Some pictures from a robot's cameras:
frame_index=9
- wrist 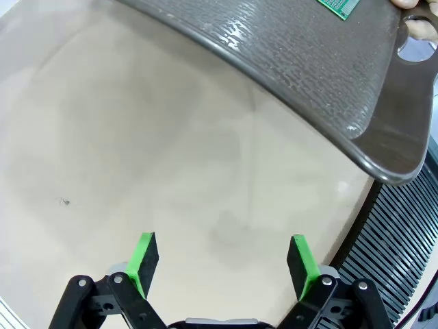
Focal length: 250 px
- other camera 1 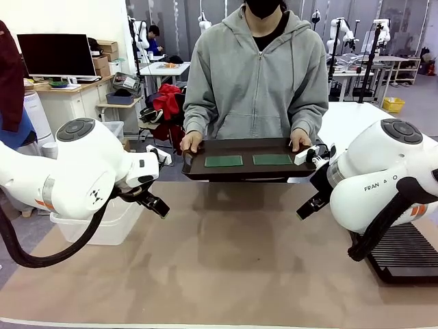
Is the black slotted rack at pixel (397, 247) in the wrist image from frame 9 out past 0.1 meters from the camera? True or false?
True.

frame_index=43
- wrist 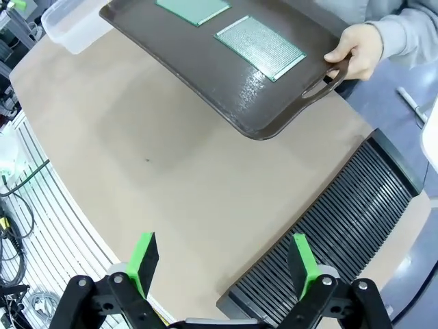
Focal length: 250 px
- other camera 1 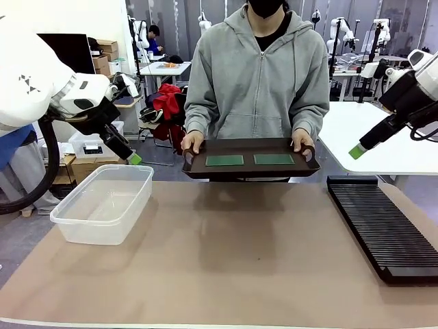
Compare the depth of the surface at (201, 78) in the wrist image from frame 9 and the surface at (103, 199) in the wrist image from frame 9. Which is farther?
The surface at (201, 78) in the wrist image from frame 9 is further.

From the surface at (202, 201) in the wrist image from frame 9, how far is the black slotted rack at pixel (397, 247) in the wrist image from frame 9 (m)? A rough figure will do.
The distance is about 0.29 meters.

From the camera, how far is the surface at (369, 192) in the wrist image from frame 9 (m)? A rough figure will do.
Roughly 0.30 meters.

